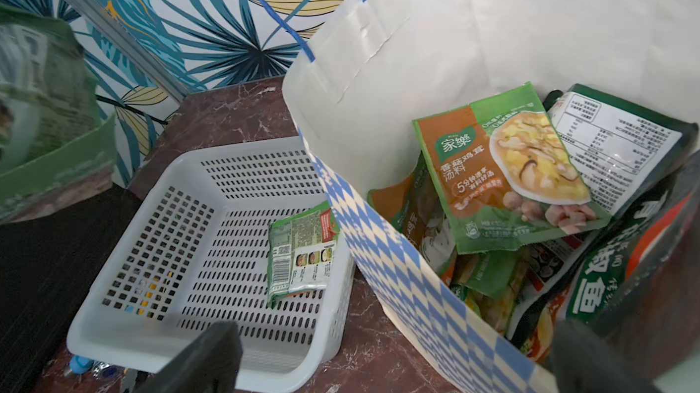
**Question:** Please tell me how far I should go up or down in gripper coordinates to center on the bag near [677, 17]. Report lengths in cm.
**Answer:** 6.0 centimetres up

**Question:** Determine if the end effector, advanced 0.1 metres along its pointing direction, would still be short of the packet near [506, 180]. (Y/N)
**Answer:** Y

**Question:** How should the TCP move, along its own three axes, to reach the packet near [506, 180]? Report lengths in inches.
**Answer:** 3.8 inches to the right; 2.6 inches down; 7.3 inches forward

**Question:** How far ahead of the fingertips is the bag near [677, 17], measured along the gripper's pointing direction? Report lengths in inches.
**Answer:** 7.2 inches

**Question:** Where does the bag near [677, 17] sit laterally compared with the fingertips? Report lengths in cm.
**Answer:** 19.5 centimetres to the right

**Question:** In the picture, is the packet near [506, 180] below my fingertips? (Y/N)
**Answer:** N

